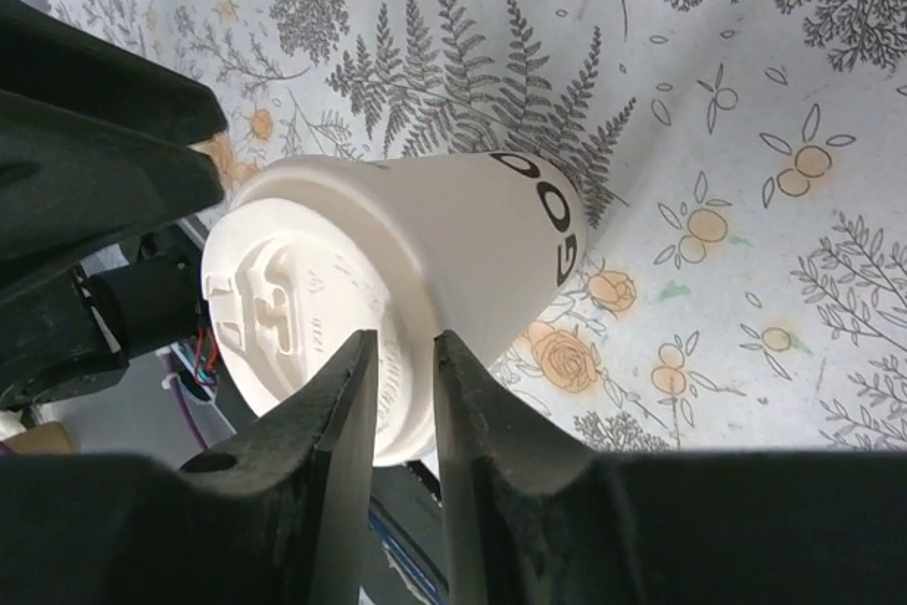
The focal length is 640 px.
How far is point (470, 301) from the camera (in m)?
0.158
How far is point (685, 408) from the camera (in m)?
0.236
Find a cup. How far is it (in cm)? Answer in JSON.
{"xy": [408, 248], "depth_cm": 14.8}
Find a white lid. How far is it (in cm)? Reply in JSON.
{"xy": [295, 292], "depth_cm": 17.7}
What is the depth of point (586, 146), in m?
0.236
